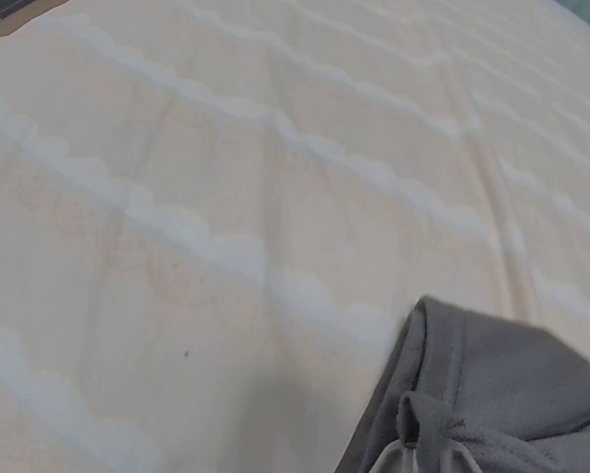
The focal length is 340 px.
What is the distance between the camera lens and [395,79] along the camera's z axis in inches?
9.18

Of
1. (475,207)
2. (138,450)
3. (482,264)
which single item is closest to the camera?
(138,450)

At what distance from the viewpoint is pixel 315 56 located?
0.237m

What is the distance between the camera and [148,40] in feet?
0.727

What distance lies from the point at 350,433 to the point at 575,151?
288mm

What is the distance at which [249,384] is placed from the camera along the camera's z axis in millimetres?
111

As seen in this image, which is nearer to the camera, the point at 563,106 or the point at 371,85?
the point at 371,85

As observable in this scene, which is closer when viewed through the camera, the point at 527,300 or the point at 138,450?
the point at 138,450

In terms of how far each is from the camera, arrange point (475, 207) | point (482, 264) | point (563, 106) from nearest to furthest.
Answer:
point (482, 264) → point (475, 207) → point (563, 106)

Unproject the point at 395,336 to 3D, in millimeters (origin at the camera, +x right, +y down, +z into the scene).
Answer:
(37, 38, 124)

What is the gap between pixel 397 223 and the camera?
156 mm

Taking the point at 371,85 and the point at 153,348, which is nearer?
the point at 153,348

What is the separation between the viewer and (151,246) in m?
0.138

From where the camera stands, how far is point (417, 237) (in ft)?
0.500

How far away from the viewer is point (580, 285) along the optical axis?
14.5 cm

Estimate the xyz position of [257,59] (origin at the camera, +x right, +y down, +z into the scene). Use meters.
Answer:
(-0.030, -0.115, 0.224)

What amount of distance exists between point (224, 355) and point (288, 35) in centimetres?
23.1

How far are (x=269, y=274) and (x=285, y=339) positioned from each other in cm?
2.6

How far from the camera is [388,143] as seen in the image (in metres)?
0.189

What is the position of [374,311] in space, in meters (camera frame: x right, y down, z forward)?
(0.030, 0.029, 0.130)

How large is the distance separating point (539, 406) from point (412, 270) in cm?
8.0

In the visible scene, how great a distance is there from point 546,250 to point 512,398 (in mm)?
98
